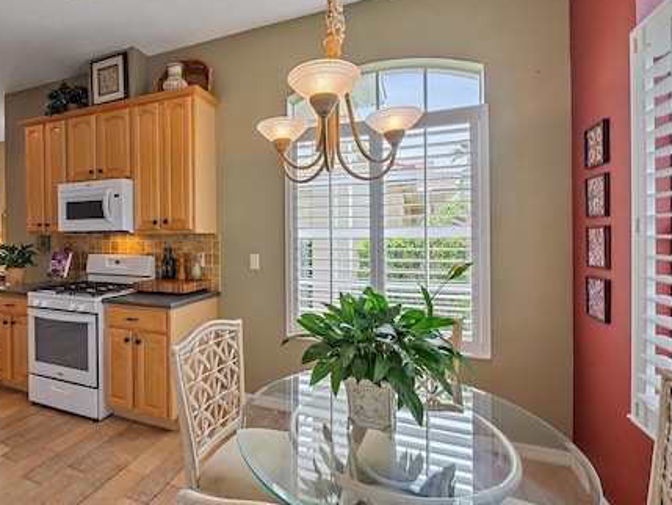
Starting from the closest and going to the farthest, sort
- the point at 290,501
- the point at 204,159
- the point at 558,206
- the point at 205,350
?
the point at 290,501 → the point at 205,350 → the point at 558,206 → the point at 204,159

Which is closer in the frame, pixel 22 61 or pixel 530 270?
pixel 530 270

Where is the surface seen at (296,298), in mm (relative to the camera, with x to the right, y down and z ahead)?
(-310, 333, 2791)

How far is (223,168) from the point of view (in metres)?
2.95

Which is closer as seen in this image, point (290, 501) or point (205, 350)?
point (290, 501)

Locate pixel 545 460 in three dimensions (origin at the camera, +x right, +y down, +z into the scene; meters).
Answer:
(0.59, 0.61, 1.25)

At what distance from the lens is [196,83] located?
2974 millimetres

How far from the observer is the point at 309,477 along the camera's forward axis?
1.11m

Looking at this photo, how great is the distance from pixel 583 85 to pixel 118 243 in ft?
11.4

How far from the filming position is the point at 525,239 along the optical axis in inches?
95.1

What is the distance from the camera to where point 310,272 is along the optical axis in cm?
277

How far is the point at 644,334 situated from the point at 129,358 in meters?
2.78

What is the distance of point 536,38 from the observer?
2383 mm

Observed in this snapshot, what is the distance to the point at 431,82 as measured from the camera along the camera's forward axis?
263cm

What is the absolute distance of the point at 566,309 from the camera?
2392 millimetres

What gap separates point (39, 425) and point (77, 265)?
1.47 meters

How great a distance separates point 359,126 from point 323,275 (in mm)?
1066

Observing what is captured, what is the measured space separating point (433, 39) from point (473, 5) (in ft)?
0.89

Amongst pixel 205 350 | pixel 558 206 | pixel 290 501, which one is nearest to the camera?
pixel 290 501

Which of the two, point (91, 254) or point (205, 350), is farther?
point (91, 254)

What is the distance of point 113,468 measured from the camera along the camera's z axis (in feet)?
6.82

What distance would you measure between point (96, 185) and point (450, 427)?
295 cm

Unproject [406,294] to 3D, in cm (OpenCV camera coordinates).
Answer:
(41, 26, 256)
